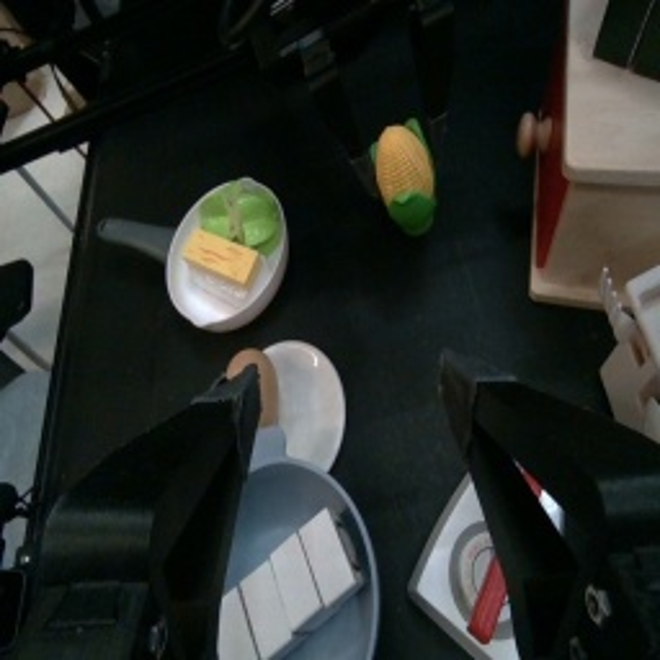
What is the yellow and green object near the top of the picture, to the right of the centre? A toy ear of corn
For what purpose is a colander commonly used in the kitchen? A colander is commonly used to drain water from foods such as pasta or washed vegetables.
Tell me if the spot at (537, 27) is farther away than the spot at (315, 519). yep
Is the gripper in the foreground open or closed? The gripper is open.
Measure how far the point at (259, 220) and the spot at (627, 261) are from each other. In m, please. 0.281
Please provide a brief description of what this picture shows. The picture shows a dark tabletop viewed from between black gripper fingers, with toy food, pans, a white plate and a wooden box arranged on it.
Which one is farther, camera-wise: the spot at (627, 261) or the point at (259, 220)? point at (259, 220)
